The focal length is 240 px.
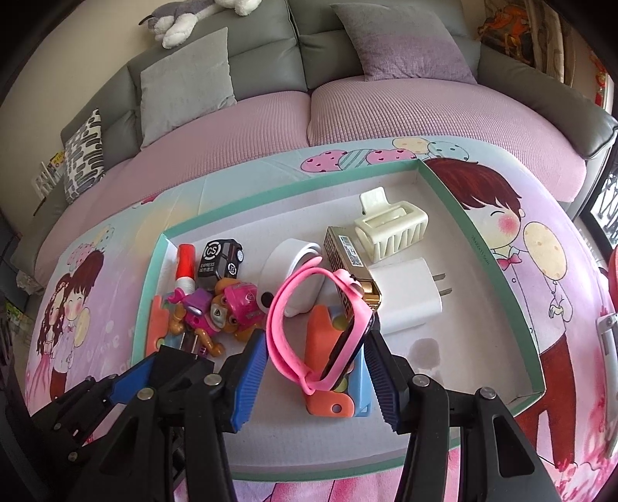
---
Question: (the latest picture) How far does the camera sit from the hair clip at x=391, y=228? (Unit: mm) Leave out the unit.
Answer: 161

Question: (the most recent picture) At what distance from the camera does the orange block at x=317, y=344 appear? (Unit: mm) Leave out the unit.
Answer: 136

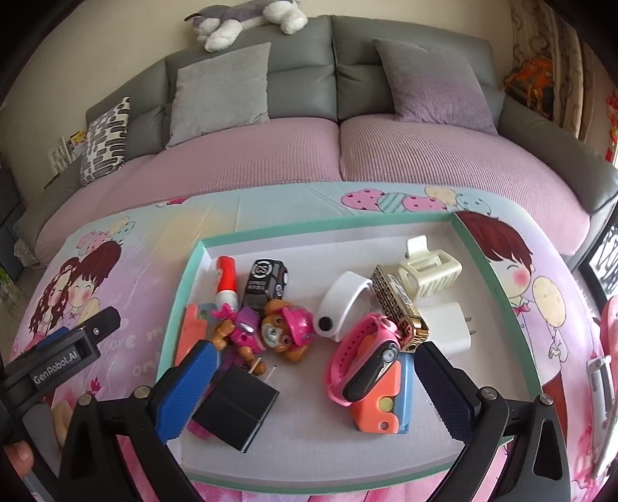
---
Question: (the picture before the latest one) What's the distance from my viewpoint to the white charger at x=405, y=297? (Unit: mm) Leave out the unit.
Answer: 135

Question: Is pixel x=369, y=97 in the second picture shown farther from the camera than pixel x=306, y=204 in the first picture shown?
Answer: Yep.

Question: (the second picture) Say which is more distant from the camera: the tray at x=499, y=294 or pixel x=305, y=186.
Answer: pixel x=305, y=186

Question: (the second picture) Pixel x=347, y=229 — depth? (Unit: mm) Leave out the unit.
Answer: 245

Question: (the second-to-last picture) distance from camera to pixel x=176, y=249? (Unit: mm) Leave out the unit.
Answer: 246

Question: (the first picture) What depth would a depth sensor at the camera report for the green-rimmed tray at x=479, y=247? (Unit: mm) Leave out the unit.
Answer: 147

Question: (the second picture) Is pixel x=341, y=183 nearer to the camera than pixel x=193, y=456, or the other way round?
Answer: pixel x=193, y=456

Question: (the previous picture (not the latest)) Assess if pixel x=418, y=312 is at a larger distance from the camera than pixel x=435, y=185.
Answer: Nope.

